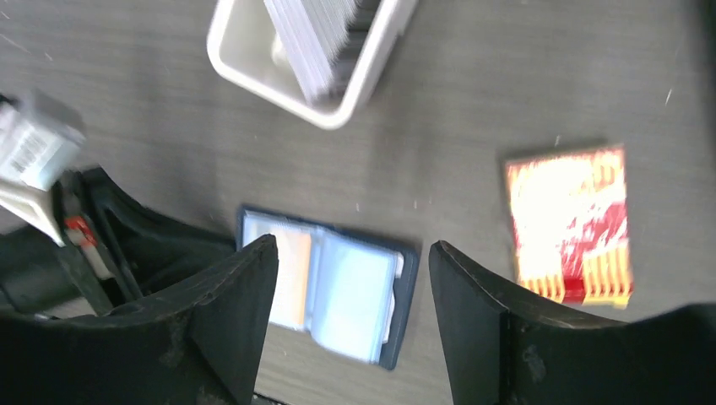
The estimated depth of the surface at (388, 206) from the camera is 27.7 centimeters.
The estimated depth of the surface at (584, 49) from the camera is 22.2 centimeters.
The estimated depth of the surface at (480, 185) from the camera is 25.7 centimeters.
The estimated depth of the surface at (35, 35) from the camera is 32.3 centimeters.
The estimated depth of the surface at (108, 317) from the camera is 6.6 centimeters.
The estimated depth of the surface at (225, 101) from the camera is 29.1 centimeters.
